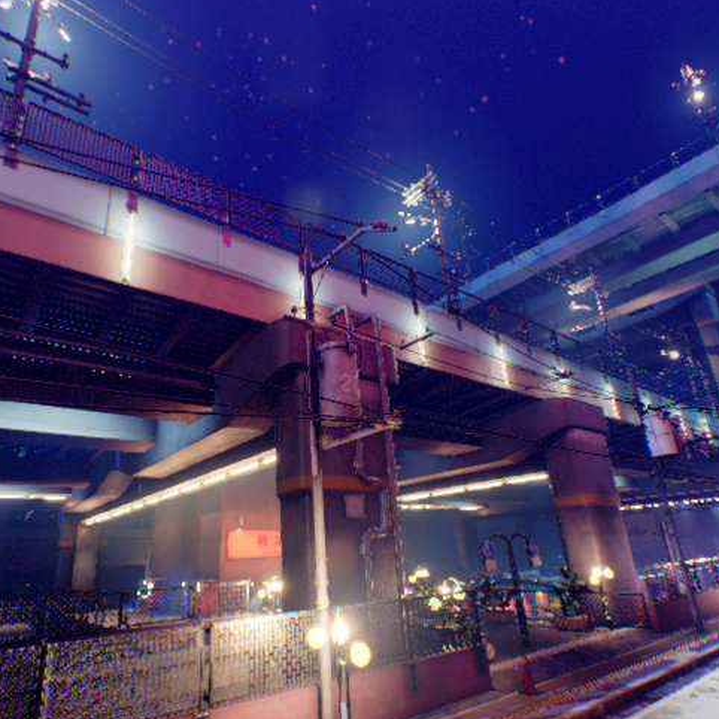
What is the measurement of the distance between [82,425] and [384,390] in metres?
11.6

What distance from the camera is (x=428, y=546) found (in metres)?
72.0

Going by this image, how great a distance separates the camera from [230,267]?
507 inches

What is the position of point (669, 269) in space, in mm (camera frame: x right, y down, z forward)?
(25819, -7401, 43023)

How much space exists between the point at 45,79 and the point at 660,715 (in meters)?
22.1

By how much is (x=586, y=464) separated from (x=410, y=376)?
9.15 meters

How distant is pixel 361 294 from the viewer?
16.1m

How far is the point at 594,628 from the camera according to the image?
17.0m

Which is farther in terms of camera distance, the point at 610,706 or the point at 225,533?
the point at 225,533

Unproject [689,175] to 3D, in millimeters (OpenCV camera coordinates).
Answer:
(21958, -12186, 34833)

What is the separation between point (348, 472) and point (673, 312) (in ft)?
161

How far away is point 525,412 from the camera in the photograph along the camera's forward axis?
22.3m

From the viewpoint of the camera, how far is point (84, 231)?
10522 mm

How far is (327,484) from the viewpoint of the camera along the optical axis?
1165cm

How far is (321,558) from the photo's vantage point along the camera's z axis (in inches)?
348

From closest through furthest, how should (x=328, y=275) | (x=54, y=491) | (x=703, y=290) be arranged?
1. (x=328, y=275)
2. (x=54, y=491)
3. (x=703, y=290)

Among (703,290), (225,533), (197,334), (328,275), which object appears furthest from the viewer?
(703,290)

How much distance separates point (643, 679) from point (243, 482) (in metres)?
22.1

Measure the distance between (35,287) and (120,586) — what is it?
46376 millimetres

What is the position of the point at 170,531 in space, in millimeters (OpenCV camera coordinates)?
(-13612, 12422, 32580)

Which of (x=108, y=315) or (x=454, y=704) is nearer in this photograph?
(x=454, y=704)

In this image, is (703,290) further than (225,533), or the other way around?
(703,290)

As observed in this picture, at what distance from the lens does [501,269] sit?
146 ft
